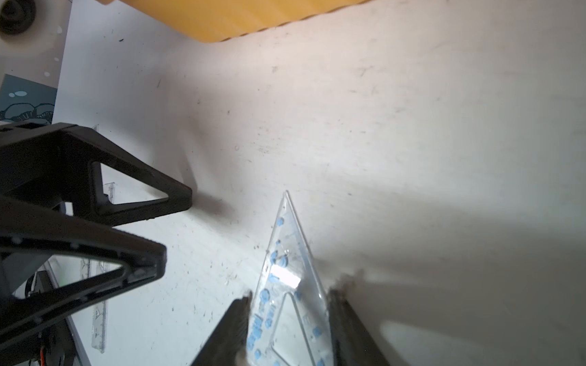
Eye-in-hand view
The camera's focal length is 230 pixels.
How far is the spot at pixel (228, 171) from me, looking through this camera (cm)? 14.2
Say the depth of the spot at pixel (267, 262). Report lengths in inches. 4.8
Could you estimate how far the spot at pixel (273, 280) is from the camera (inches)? 4.7
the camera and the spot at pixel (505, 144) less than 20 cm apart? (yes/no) Yes.
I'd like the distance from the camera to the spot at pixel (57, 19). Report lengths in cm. 45.0
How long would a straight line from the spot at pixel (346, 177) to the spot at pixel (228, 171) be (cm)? 7.5
